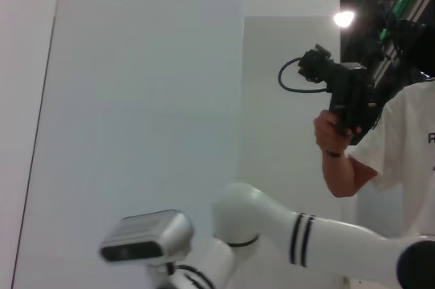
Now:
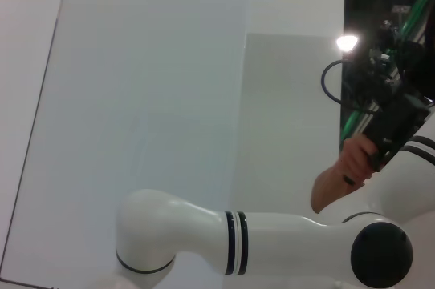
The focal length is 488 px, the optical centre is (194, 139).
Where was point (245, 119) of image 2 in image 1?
[246, 105]
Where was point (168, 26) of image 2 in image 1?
[164, 20]
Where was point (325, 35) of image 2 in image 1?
[321, 14]
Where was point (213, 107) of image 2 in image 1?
[213, 98]
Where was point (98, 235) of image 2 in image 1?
[108, 232]
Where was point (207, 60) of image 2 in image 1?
[205, 51]
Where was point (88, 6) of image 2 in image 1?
[83, 5]
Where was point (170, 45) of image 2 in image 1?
[167, 38]
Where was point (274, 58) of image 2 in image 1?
[272, 42]
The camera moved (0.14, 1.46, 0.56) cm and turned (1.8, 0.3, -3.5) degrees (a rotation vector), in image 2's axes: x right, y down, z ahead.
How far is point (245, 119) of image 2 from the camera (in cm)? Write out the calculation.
Match in image 1: (246, 105)
Lens distortion: small
Without the rotation = (246, 105) rotated by (-1.8, -0.3, 3.5) degrees = (245, 124)
Parallax in y = 124 - 119 = 5 px, too small to triangulate
Depth ≈ 195.9 cm
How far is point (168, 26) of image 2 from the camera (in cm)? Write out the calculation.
Match in image 1: (164, 20)
Lens distortion: small
Without the rotation = (164, 20) rotated by (-1.8, -0.3, 3.5) degrees = (168, 34)
Parallax in y = 34 - 26 = 8 px, too small to triangulate
Depth ≈ 101.9 cm
